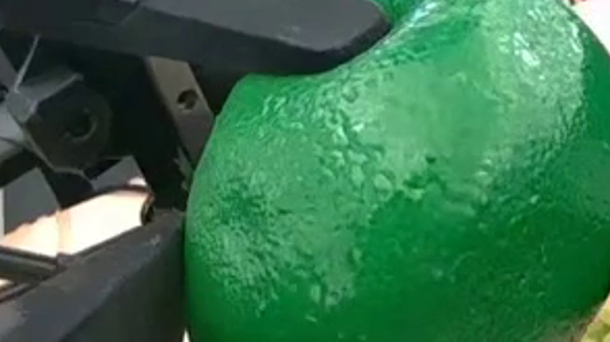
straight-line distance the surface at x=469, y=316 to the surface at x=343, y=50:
3.9 centimetres
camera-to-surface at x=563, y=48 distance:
8.9 centimetres
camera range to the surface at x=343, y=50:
9.3 centimetres
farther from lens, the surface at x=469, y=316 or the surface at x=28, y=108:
The surface at x=28, y=108
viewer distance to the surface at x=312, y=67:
9.4 centimetres
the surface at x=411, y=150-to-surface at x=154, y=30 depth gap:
2.0 centimetres
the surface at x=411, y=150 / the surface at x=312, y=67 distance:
2.0 centimetres
